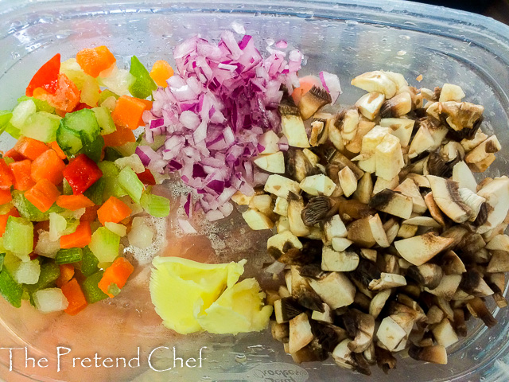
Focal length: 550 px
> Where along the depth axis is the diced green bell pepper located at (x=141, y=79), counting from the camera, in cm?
It's about 19.0 centimetres away.
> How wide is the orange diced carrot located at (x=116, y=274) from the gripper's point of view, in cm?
Something like 0.8 centimetres.
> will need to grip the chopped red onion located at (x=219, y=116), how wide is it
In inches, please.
Just about 1.9 inches.
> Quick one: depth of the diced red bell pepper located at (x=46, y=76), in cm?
About 18.6 centimetres.
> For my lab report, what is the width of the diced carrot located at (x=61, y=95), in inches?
0.6 inches, roughly.
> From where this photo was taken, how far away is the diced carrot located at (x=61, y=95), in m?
The diced carrot located at (x=61, y=95) sits about 0.183 metres away.
